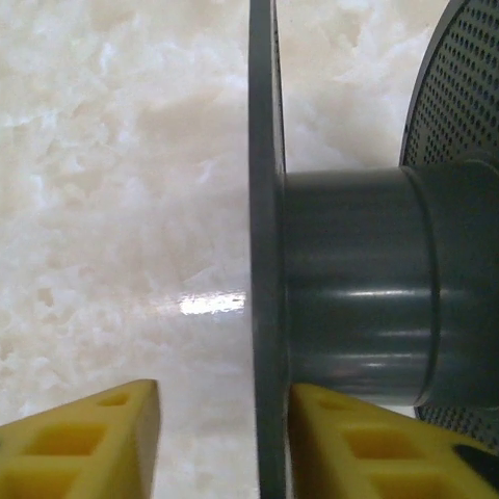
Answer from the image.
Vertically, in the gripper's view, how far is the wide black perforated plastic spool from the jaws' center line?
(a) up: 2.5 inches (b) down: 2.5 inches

a

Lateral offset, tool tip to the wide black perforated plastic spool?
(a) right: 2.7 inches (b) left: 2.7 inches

a

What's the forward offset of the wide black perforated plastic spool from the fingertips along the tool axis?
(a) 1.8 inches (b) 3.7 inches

a

